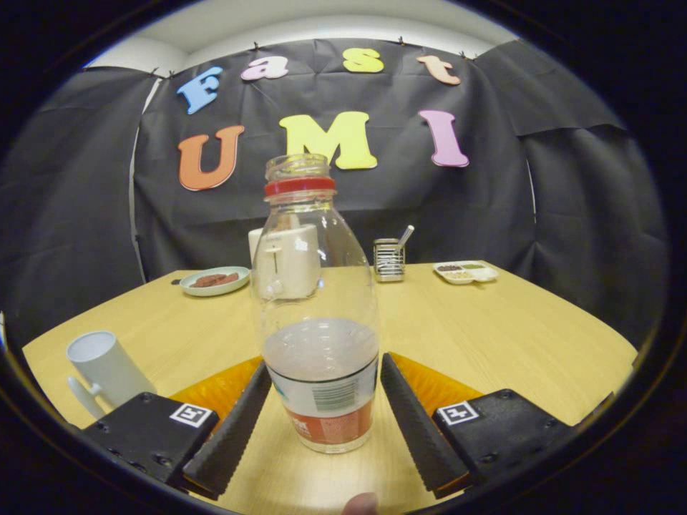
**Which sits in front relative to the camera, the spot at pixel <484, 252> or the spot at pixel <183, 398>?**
the spot at pixel <183, 398>

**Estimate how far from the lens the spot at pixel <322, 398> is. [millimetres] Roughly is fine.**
97 mm

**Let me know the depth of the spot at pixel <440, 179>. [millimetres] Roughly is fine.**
742 mm

